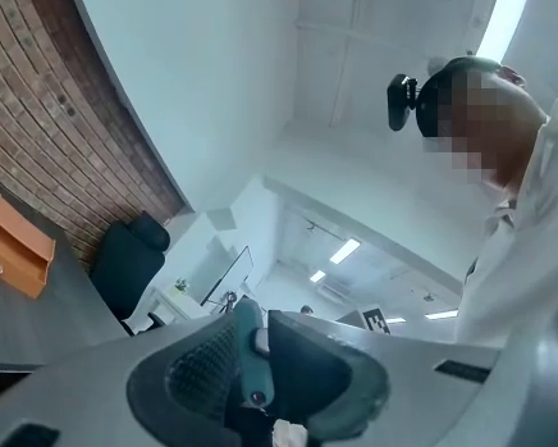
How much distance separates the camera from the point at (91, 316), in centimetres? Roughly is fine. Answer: 39
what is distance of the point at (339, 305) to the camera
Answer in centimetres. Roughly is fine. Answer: 578
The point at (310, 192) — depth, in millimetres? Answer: 1744
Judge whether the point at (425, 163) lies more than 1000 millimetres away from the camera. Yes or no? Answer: Yes.
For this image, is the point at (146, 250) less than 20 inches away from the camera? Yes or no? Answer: No.
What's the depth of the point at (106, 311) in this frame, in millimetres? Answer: 493
